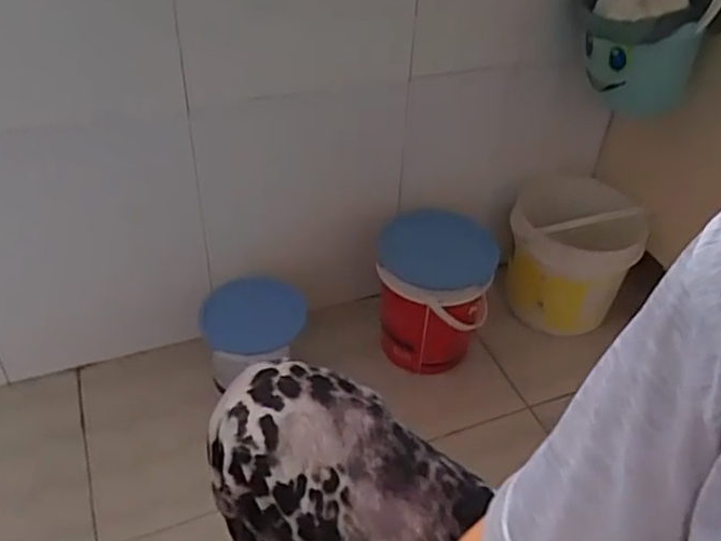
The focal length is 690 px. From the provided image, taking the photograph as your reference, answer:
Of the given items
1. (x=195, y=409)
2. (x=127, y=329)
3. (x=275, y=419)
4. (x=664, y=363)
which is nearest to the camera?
(x=664, y=363)

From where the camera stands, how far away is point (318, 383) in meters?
0.458

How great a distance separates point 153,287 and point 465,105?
58.6 cm

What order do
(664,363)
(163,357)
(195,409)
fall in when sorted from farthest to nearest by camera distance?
1. (163,357)
2. (195,409)
3. (664,363)

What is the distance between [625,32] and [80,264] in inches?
33.65

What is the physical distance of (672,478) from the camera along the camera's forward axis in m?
0.248

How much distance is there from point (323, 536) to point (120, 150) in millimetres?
611

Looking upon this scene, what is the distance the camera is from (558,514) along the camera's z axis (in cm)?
28.5

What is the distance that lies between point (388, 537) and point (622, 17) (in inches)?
27.48

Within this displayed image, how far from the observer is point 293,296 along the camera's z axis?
993 mm

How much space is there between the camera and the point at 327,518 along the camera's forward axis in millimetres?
426

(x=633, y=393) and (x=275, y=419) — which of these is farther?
(x=275, y=419)

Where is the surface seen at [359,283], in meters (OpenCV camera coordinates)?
(-0.001, 0.024, 1.260)

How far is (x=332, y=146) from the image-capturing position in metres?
1.019

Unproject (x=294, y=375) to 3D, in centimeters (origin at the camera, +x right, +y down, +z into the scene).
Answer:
(-4.4, 6.9, 45.5)

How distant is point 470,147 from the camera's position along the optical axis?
1112 millimetres

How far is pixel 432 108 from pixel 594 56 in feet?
0.748

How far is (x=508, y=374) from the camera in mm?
1035

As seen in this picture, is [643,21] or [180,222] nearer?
[643,21]

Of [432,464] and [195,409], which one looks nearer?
[432,464]

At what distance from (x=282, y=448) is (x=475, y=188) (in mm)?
855

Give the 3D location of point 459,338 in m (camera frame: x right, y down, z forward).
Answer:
(0.148, 0.102, 1.027)

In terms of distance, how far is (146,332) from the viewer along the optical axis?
1238 millimetres
